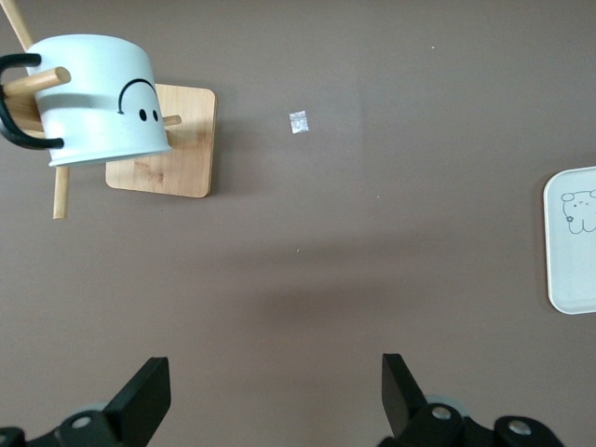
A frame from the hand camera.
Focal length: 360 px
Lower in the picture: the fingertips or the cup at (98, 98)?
the fingertips
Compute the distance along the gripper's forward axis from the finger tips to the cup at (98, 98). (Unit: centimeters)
11
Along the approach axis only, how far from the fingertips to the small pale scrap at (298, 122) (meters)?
0.39
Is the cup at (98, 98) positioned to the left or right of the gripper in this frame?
left
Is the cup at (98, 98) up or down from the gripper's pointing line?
up
